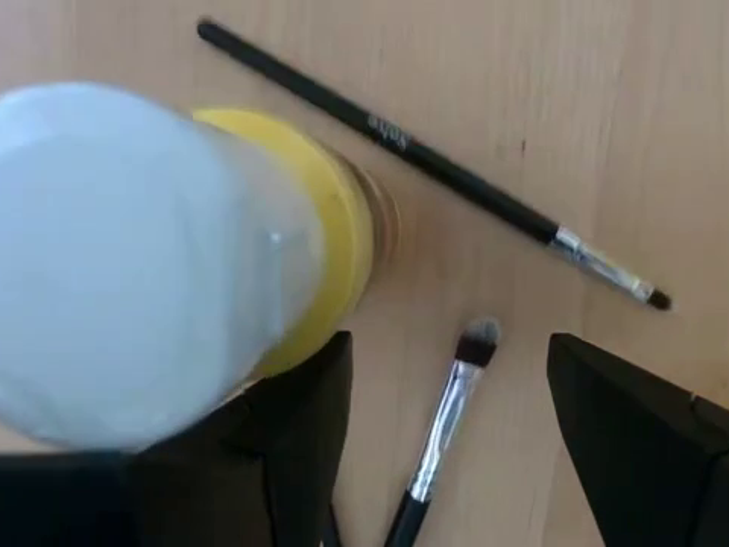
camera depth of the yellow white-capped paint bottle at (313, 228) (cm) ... 5.9
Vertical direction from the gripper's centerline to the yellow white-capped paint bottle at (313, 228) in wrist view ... up
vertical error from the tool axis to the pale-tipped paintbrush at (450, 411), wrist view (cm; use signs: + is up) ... -2.9
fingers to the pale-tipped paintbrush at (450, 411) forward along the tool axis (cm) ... 1.8
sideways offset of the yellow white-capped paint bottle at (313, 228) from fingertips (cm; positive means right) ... -2.2
